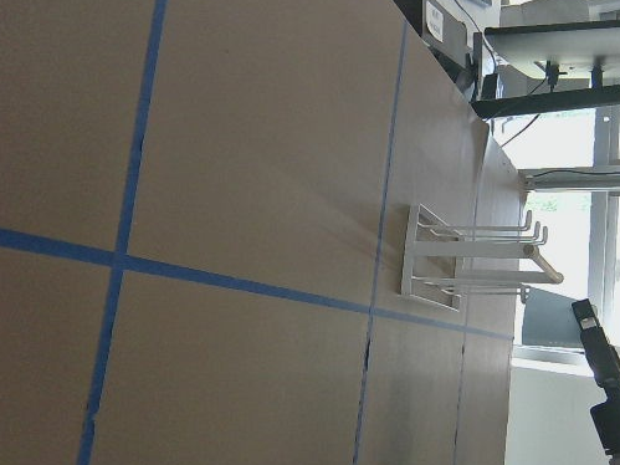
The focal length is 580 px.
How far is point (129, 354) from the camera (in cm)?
40.0
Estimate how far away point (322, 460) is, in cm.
63.0
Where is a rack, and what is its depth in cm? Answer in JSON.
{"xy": [439, 272], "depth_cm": 93.6}
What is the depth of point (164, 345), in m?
0.427
